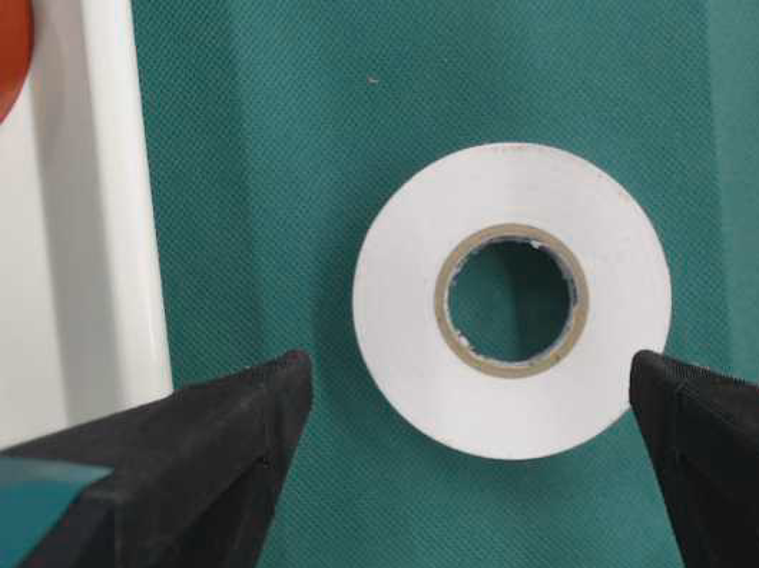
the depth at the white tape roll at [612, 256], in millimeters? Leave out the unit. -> 218
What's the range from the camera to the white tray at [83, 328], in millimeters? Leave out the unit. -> 235
